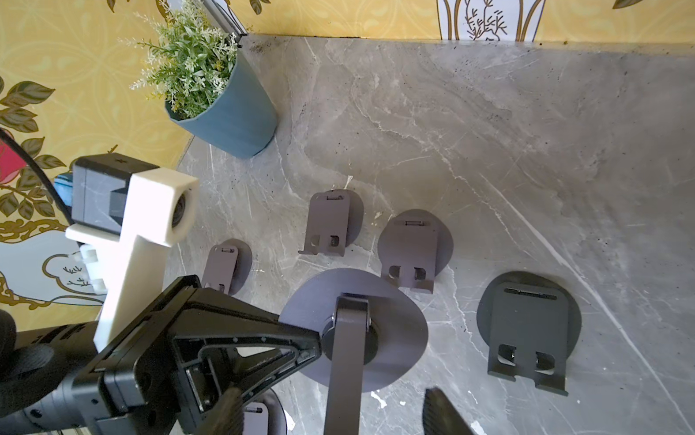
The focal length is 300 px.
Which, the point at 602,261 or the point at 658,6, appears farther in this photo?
the point at 658,6

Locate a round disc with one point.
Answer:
(396, 332)

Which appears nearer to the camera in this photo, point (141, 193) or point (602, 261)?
point (141, 193)

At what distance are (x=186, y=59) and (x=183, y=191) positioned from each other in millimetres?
337

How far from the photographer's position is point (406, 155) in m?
0.406

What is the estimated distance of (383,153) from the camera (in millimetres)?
419

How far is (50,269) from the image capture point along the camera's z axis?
0.505 m

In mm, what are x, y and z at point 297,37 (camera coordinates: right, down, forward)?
(-94, -309, 568)

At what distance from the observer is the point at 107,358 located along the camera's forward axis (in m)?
0.130

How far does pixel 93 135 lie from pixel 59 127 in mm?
47

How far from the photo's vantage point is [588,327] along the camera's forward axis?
11.06 inches

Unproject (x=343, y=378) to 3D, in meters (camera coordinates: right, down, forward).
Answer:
(-0.002, 0.066, 0.127)

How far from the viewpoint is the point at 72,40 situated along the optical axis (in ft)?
1.549

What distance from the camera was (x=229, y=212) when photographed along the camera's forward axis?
0.485m

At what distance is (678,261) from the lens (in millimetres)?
277

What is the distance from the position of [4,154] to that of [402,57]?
24.67 inches

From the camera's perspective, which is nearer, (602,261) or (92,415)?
(92,415)

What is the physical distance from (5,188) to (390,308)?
0.635 meters
